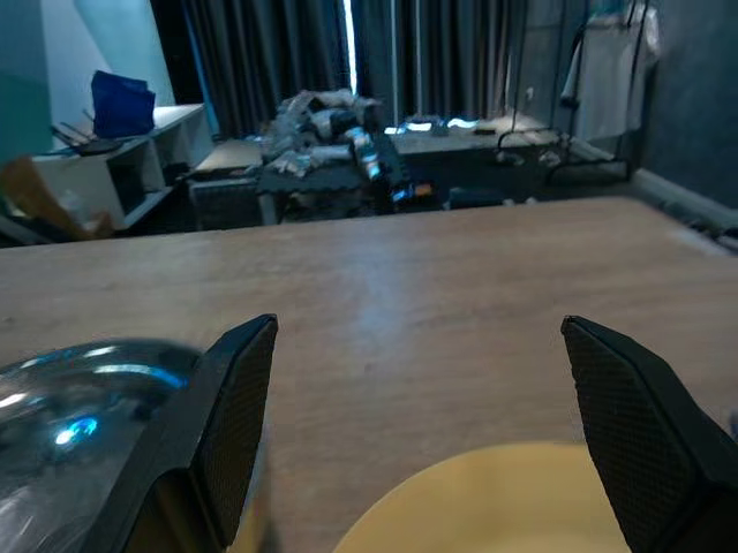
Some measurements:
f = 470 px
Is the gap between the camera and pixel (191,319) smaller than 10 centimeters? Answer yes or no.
no

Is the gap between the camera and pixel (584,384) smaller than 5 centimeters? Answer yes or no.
no

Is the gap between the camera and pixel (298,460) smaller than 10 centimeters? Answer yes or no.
no

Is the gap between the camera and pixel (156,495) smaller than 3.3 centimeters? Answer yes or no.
no

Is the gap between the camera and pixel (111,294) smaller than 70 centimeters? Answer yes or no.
yes

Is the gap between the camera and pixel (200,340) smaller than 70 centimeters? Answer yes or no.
yes

